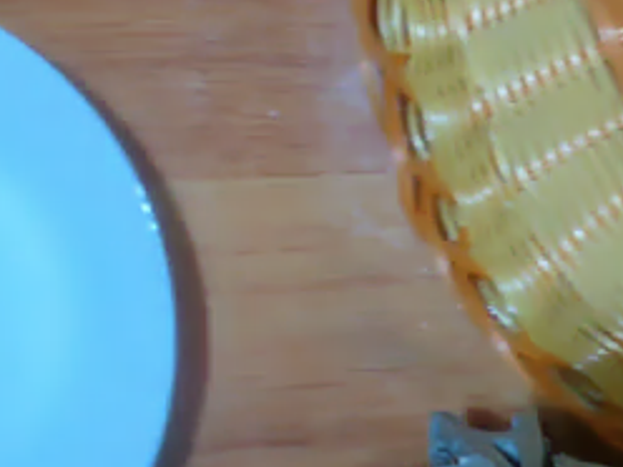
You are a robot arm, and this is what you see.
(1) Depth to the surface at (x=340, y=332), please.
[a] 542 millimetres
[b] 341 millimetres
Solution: b
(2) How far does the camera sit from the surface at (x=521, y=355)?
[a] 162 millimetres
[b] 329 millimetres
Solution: b
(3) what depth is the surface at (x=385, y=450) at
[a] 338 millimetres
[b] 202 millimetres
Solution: a
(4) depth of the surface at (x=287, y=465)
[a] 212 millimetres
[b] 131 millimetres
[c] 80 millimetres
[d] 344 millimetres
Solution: d
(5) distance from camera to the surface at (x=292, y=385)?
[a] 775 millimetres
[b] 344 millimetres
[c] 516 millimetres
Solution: b
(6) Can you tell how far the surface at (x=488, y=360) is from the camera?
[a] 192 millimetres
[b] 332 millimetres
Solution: b
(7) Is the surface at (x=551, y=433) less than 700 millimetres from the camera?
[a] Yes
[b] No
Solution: a
